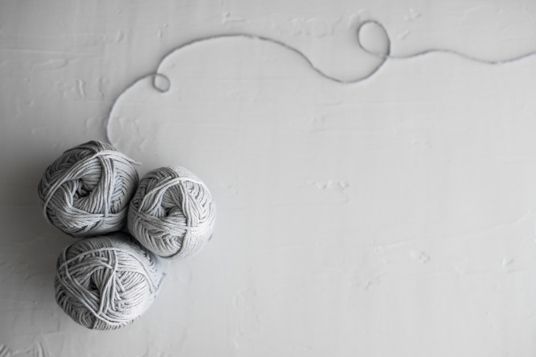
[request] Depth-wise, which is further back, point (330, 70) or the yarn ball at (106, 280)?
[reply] Farther: point (330, 70)
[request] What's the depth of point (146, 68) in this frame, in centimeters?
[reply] That's 63.9 cm.
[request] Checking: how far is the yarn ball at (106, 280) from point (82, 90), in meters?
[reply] roughly 0.185 m
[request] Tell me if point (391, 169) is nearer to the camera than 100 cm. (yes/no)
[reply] Yes.
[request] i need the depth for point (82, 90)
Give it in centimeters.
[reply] The depth is 63.4 cm.
